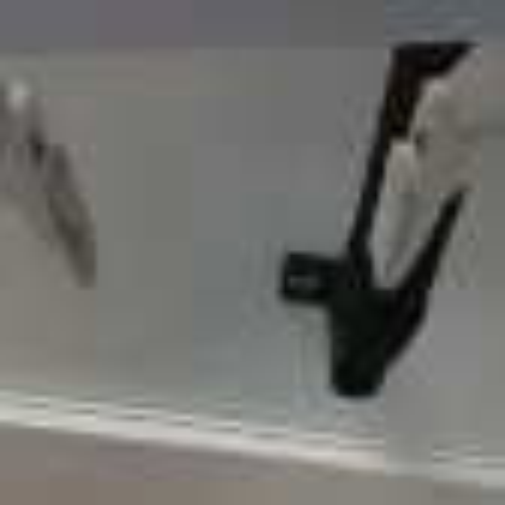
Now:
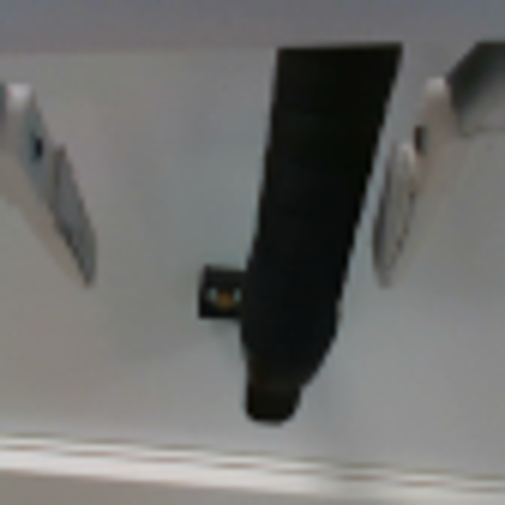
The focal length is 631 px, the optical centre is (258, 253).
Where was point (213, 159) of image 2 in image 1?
[305, 152]
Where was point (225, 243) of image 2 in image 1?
[311, 231]
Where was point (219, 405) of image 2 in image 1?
[294, 383]
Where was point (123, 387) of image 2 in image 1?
[206, 362]
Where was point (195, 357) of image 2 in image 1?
[275, 337]
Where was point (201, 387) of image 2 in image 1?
[279, 365]
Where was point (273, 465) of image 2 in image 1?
[343, 442]
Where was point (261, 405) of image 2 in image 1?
[348, 382]
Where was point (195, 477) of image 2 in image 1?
[269, 449]
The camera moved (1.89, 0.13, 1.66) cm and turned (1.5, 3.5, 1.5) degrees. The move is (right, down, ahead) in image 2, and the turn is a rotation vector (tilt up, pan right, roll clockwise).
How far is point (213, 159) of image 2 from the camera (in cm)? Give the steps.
In image 1: (305, 152)
Lens distortion: small
With the camera's turn undone = (305, 152) rotated by (-1.5, -3.5, -1.5) degrees = (264, 168)
Parallax in x = 264 − 213 = 51 px
Pixels from centre = 264 − 258 = 6 px
Depth = (focal length × move right − pixels from centre × move ahead) ÷ parallax = (631 × 1.89 − 6 × 1.66) ÷ 51 = (1192.59 − 9.96) ÷ 51 = 1182.63 ÷ 51 = 23.2 cm
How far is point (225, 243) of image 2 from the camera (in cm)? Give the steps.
In image 1: (311, 231)
Lens distortion: small
With the camera's turn undone = (311, 231) rotated by (-1.5, -3.5, -1.5) degrees = (272, 247)
Parallax in x = 272 − 225 = 47 px
Pixels from centre = 272 − 258 = 14 px
Depth = (focal length × move right − pixels from centre × move ahead) ÷ parallax = (631 × 1.89 − 14 × 1.66) ÷ 47 = (1192.59 − 23.24) ÷ 47 = 1169.35 ÷ 47 = 24.9 cm
